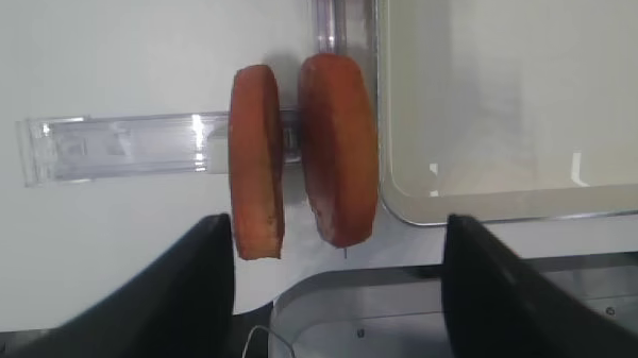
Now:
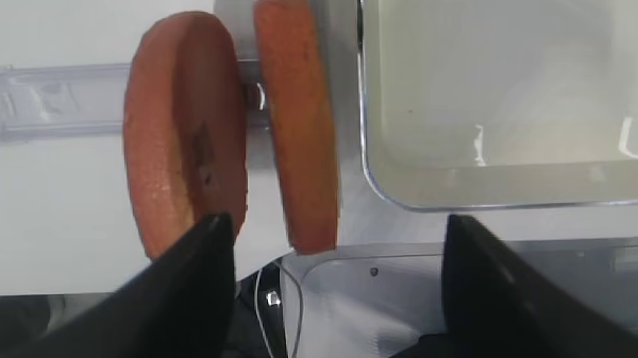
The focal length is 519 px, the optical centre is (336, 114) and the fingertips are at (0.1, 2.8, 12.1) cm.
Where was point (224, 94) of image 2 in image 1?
[278, 127]
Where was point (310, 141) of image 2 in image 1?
[361, 142]
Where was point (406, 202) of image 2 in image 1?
[411, 219]
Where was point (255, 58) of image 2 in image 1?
[291, 108]
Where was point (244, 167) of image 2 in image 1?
[281, 198]
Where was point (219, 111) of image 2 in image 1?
[278, 137]
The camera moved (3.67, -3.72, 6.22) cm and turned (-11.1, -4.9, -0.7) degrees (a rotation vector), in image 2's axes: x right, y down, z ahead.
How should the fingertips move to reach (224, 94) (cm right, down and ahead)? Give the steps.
In image 1: (278, 127)
Lens distortion: small
With the camera's turn undone = (278, 127) rotated by (11.1, 4.9, 0.7) degrees = (323, 25)
Shift in x = 323 - 224 = 99 px
Pixels from centre = 323 - 336 = -13 px
Depth = (focal length · move right - pixels from centre · move ahead) / shift = (519 · 3.67 - (-13) · 6.22) / 99 = (1904.73 - (-80.86)) / 99 = 1985.59 / 99 = 20.1 cm
Right of the camera = (x - centre x) · depth / focal length = (224 - 336) · 20.1 / 519 = -4.3 cm
Down from the camera = (y - centre y) · depth / focal length = (94 - 114) · 20.1 / 519 = -0.8 cm
From the fingertips = (right, down, depth) - fingertips = (-4.3, -0.8, 20.1) - (0.1, 2.8, 12.1) = (-4.4, -3.6, 8.0) cm
If I closed now, would that point be between the fingertips? no
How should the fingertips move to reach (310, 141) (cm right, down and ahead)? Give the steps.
In image 1: (361, 142)
Lens distortion: small
With the camera's turn undone = (361, 142) rotated by (11.1, 4.9, 0.7) degrees = (407, 41)
Shift in y = 41 - 141 = -100 px
Pixels from centre = 41 - 114 = -73 px
Depth = (focal length · move down - pixels from centre · move ahead) / shift = (519 · (-3.72) - (-73) · 6.22) / (-100) = (-1930.68 - (-454.06)) / (-100) = -1476.62 / (-100) = 14.8 cm
Right of the camera = (x - centre x) · depth / focal length = (310 - 336) · 14.8 / 519 = -0.7 cm
Down from the camera = (y - centre y) · depth / focal length = (141 - 114) · 14.8 / 519 = 0.8 cm
From the fingertips = (right, down, depth) - fingertips = (-0.7, 0.8, 14.8) - (0.1, 2.8, 12.1) = (-0.8, -2.0, 2.7) cm
If I closed now, would that point be between the fingertips? no
